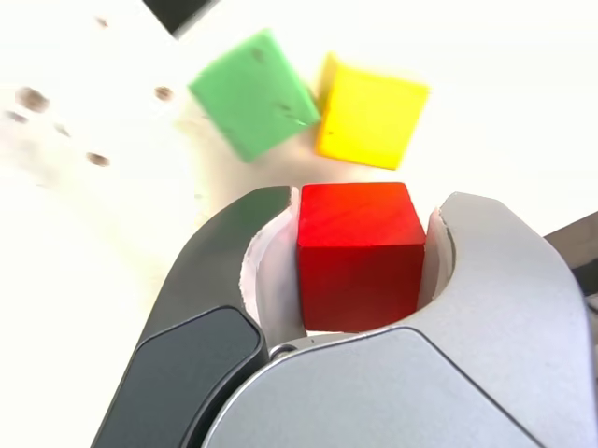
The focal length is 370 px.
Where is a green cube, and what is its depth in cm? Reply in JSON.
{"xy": [249, 91], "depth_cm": 14.8}
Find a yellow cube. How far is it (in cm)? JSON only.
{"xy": [372, 111], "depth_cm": 15.5}
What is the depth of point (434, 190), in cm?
22.6
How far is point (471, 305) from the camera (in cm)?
6.5
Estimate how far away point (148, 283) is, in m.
0.256
